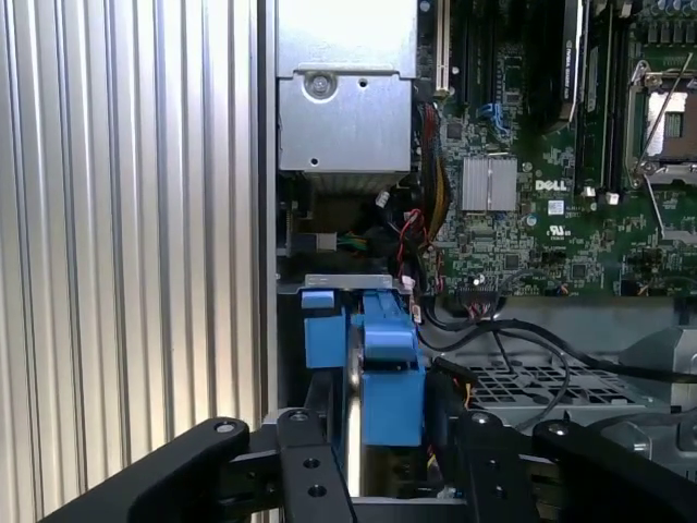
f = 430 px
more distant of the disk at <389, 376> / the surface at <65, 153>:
The surface at <65, 153>
